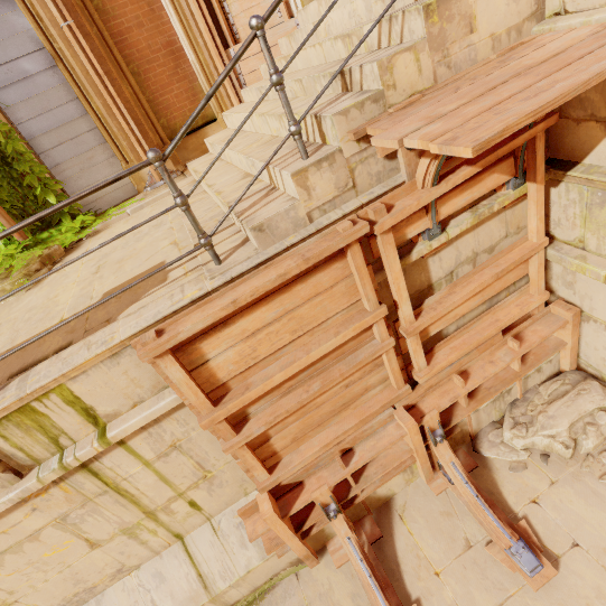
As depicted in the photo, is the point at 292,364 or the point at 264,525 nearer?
the point at 292,364

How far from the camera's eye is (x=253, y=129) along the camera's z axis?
15.5 ft

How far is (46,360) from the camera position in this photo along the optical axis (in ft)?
9.44

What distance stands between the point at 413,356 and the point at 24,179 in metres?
7.07

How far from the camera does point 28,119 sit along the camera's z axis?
6072 millimetres

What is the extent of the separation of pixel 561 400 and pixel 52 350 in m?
5.56

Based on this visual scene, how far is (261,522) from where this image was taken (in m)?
3.81

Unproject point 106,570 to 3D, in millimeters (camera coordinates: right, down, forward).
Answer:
(-2030, 2749, 3829)

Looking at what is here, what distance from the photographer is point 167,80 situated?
6.94 m

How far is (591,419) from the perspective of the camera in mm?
4270

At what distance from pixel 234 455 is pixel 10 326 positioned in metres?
3.00

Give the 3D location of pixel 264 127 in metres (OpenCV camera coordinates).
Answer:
(-0.47, -2.15, 4.24)

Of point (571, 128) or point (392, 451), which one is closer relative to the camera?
point (571, 128)

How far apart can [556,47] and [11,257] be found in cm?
739

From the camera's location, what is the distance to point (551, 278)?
446cm

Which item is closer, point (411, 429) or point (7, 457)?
point (7, 457)

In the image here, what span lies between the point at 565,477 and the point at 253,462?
3451 mm

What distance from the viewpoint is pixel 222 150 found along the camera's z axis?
2576mm

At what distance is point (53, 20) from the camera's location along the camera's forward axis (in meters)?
5.52

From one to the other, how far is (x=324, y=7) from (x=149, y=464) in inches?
249

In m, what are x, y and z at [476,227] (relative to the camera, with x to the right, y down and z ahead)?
(1.80, -0.79, 3.73)

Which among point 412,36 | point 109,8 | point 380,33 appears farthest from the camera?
point 109,8

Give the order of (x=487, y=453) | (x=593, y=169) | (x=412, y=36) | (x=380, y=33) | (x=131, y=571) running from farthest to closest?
(x=487, y=453)
(x=131, y=571)
(x=593, y=169)
(x=380, y=33)
(x=412, y=36)
